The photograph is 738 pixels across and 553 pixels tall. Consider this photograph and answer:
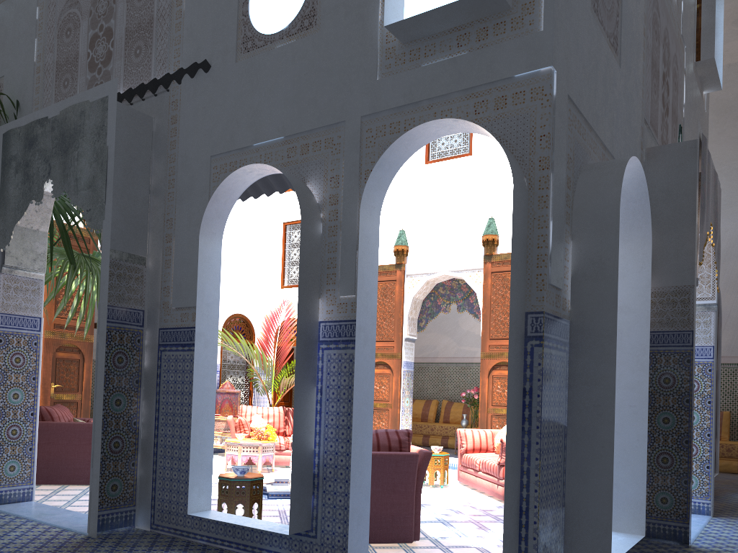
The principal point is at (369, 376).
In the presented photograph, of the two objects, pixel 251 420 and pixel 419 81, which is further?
pixel 251 420

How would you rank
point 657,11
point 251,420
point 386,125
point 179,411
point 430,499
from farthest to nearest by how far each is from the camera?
1. point 251,420
2. point 430,499
3. point 657,11
4. point 179,411
5. point 386,125

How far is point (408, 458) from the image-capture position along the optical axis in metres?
3.60

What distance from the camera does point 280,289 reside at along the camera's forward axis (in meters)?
9.19

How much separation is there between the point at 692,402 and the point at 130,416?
3.12 m

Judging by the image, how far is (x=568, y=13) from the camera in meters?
2.42

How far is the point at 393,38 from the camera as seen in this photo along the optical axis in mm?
2674

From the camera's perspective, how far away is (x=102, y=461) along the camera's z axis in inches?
132

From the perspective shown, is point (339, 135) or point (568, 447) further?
point (339, 135)

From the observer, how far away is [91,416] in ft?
30.9

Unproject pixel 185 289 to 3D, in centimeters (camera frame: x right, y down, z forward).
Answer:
(-97, -46, 335)

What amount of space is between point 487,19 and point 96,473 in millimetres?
2768

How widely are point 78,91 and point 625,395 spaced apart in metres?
3.75

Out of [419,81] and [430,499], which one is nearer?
[419,81]

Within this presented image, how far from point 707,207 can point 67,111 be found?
149 inches

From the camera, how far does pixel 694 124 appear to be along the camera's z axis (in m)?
5.32

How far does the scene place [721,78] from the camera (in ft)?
19.0

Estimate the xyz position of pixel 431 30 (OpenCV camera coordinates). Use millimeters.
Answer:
(251, -1391, 2539)

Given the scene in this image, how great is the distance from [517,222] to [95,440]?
2370 mm

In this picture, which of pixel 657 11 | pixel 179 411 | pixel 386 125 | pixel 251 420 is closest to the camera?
pixel 386 125

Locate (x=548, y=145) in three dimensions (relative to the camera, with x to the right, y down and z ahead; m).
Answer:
(0.65, -0.83, 2.28)

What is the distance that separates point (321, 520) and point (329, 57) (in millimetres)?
2081

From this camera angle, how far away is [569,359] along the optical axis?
251 cm
